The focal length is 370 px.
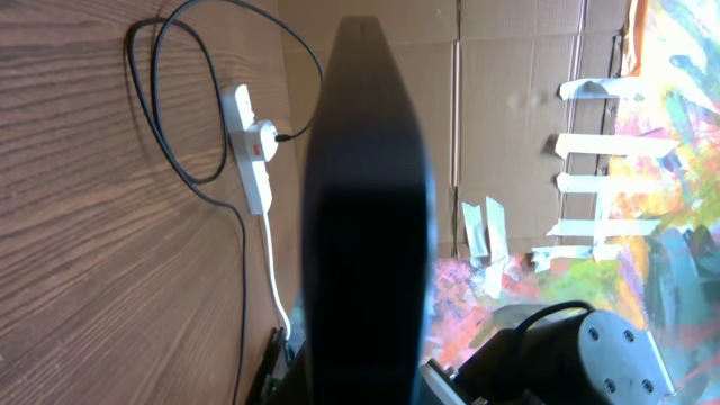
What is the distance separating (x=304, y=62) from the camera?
93.3cm

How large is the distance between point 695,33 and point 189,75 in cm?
119.6

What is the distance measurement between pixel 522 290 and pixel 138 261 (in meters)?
1.14

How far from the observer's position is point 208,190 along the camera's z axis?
1.479 ft

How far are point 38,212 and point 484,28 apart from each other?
964 millimetres

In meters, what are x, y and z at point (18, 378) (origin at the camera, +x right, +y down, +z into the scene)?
(-0.191, 0.098, 0.202)

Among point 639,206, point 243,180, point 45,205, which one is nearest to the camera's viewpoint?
point 45,205

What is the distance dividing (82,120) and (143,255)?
0.394 ft

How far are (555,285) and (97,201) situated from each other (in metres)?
1.24

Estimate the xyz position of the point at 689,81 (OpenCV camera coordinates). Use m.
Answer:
(0.870, -0.324, 0.960)

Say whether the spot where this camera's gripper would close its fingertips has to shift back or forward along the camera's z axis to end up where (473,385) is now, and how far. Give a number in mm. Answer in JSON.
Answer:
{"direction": "forward", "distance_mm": 161}

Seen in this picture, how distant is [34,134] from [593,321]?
35.6 centimetres

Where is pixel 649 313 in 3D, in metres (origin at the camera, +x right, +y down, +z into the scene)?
(0.965, 0.368, 1.209)

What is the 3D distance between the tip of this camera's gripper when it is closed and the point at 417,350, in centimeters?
4.3

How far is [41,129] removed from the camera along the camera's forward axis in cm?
22.4

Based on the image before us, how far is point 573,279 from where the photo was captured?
3.798 feet

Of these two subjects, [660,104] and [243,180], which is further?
[660,104]

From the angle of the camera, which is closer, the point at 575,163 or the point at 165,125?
the point at 165,125

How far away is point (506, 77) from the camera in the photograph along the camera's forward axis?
0.95 meters

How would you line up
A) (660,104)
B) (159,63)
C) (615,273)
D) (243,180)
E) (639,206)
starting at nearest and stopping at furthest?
1. (159,63)
2. (243,180)
3. (660,104)
4. (639,206)
5. (615,273)

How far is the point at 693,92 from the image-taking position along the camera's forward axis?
3.184 ft

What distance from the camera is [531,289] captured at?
1168mm

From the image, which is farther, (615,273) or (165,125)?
(615,273)

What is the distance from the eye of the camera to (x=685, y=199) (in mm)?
1076

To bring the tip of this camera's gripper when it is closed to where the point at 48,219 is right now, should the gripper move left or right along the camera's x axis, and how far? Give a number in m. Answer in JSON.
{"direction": "left", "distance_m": 0.194}

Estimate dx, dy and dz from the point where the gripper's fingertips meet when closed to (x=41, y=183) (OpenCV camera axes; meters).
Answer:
(-0.196, -0.046, 0.127)

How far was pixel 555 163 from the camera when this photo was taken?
1.03 meters
